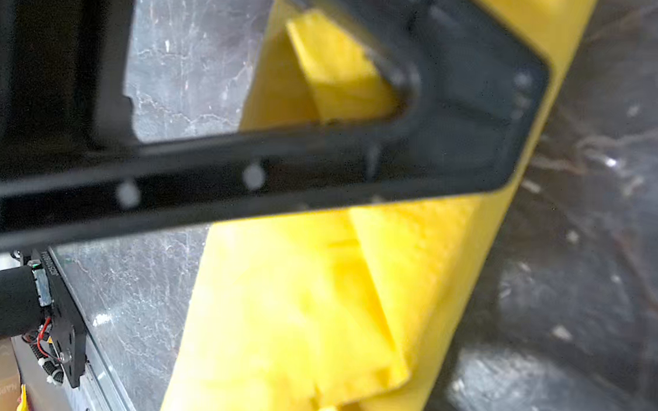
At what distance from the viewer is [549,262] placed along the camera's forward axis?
83 millimetres

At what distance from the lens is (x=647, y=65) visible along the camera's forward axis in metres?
0.071

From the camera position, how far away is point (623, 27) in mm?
73

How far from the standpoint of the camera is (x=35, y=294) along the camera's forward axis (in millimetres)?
323

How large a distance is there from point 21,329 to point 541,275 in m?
0.408

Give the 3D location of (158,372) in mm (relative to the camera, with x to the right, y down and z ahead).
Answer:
(-97, 89, 208)

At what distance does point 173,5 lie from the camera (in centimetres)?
15.8

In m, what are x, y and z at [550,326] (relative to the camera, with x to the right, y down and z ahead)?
(0.041, 0.022, 0.084)

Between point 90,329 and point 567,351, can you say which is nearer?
point 567,351

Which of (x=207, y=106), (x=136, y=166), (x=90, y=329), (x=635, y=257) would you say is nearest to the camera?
(x=136, y=166)

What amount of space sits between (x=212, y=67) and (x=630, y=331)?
5.32 inches

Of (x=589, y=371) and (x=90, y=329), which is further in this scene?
(x=90, y=329)

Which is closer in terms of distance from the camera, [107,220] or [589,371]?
[107,220]

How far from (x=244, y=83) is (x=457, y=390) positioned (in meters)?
0.105

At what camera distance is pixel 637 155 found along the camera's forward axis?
0.241 feet

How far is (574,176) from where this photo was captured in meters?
0.079

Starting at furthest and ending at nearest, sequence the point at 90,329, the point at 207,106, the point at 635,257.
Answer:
the point at 90,329
the point at 207,106
the point at 635,257

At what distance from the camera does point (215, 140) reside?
4.6 centimetres

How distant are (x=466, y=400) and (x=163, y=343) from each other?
161 millimetres

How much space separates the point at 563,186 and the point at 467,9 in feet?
0.153

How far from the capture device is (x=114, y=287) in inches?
9.45

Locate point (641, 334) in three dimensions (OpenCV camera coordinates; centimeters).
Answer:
(5.1, 2.0, 7.6)

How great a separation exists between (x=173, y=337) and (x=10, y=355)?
2.094 ft
